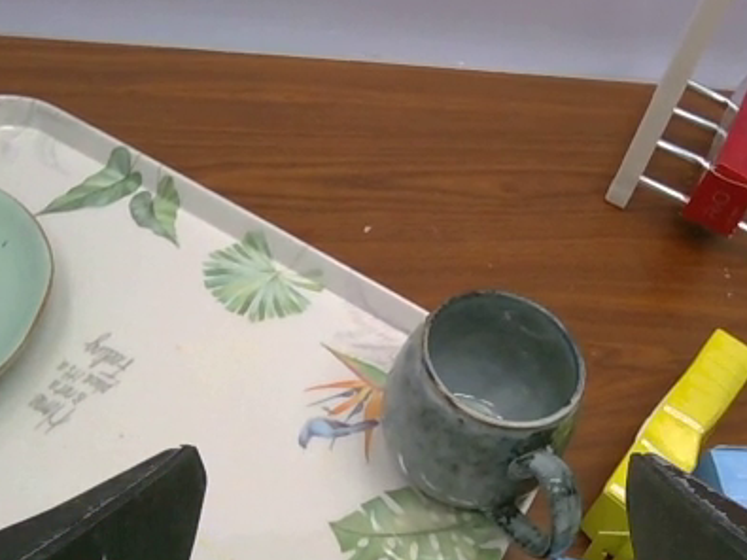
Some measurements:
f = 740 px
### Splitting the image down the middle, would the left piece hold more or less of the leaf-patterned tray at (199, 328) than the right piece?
more

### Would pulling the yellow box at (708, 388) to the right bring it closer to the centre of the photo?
no

